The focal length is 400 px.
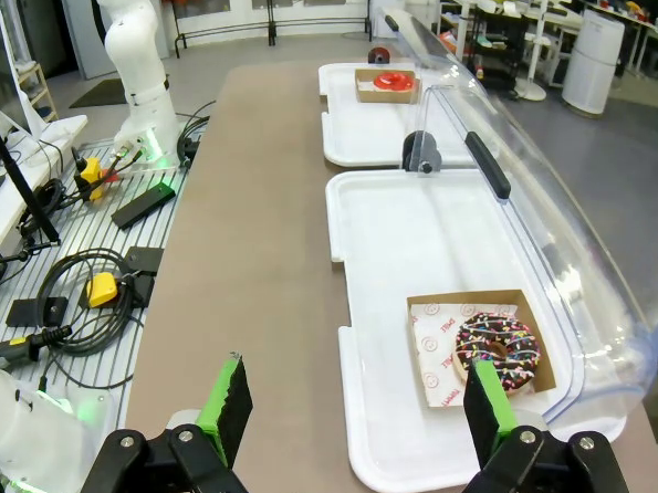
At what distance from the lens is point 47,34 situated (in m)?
3.326

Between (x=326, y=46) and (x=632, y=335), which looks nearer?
(x=632, y=335)

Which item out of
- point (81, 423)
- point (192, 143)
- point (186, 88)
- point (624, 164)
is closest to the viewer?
point (81, 423)

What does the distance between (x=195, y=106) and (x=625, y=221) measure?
9.868ft

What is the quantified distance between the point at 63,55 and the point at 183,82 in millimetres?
2247

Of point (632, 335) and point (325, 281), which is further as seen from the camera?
point (325, 281)

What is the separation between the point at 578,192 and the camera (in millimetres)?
2051

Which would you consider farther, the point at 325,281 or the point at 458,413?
the point at 325,281

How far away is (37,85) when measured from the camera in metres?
2.641

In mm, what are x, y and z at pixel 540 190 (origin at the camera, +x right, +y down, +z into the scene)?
(184, -49, 315)

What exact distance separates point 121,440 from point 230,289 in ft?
1.371

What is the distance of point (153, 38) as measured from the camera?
0.777 m

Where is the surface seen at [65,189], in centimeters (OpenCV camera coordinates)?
(-66.9, -14.7, 86.1)

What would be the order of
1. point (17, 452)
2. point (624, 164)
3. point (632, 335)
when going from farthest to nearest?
point (624, 164)
point (17, 452)
point (632, 335)

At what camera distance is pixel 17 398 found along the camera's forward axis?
0.351 meters

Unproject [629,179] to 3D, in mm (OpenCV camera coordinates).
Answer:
(2043, -466, 2161)

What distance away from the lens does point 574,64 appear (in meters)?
2.692

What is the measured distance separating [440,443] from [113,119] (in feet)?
10.707

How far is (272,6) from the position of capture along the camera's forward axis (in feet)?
12.227

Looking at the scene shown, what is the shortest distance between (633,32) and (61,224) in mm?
5804

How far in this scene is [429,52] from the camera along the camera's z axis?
57.2 cm

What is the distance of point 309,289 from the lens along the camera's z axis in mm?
492

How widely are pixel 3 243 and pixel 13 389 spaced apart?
58.9 centimetres
